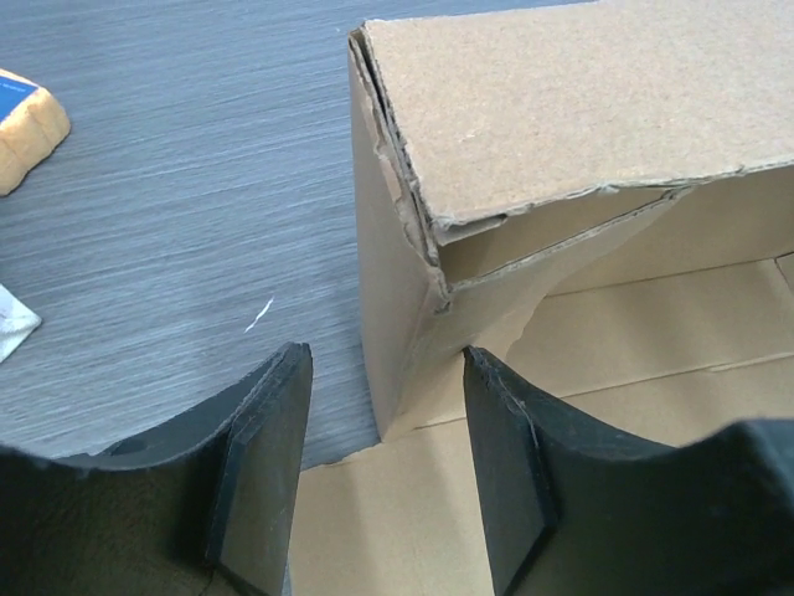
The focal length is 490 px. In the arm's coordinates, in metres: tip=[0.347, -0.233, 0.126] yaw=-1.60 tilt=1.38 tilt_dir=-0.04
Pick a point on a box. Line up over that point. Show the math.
Box: pixel (575, 173)
Where the gripper would land: (387, 360)
Gap right in the picture ≈ 0.030 m
Gap up in the picture ≈ 0.003 m
Picture right, in the arm's axes = (cos(yaw), sin(yaw)) = (cos(-1.60), sin(-1.60)) = (-0.029, -1.000)
Picture up, in the arm's axes = (-sin(yaw), cos(yaw)) = (1.000, -0.029)
Move = gap right × picture right + gap up × picture up = 0.030 × (-0.029, -1.000) + 0.003 × (1.000, -0.029) = (0.002, -0.030) m
Target = tip + move = (0.347, -0.233) + (0.002, -0.030) = (0.349, -0.263) m
Distance to move = √(0.002² + (-0.030)²) = 0.030 m
Lined up already (within 0.02 m)? 0.030 ≥ 0.02, so no
